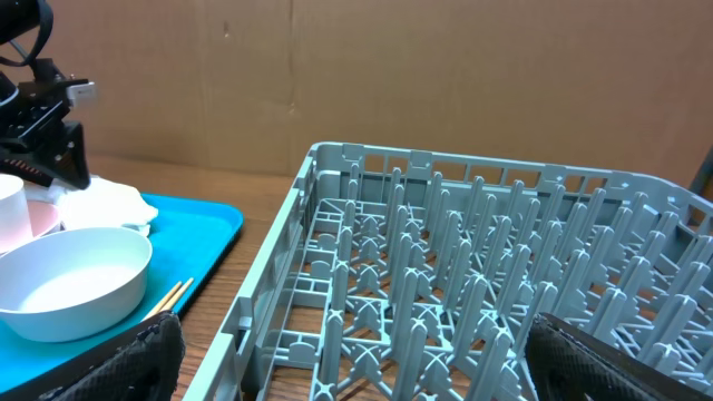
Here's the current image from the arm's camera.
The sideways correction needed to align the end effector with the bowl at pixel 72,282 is 26.7 centimeters to the left.
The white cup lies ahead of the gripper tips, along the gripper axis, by 22.4 centimeters.
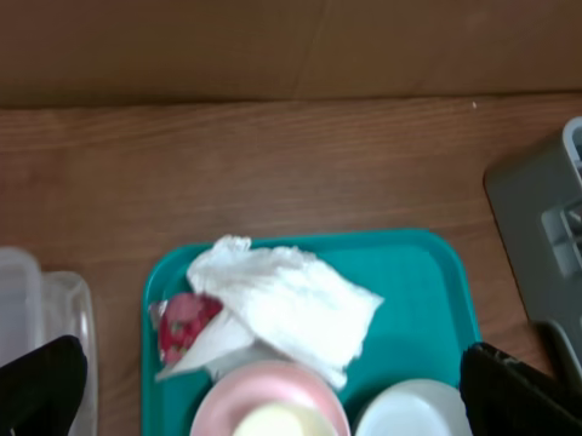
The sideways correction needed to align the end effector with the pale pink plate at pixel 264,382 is 0.8 centimeters to the left.
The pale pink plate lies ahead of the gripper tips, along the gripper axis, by 14.4 centimeters.
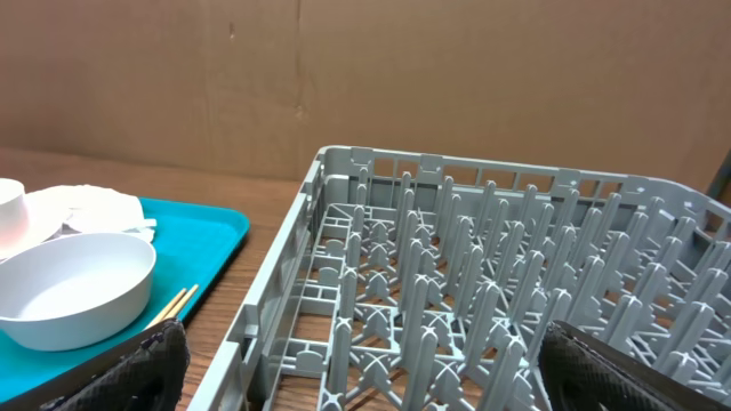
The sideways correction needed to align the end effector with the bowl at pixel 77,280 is 27.0 centimeters to the left.
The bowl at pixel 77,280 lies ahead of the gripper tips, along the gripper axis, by 21.1 centimeters.
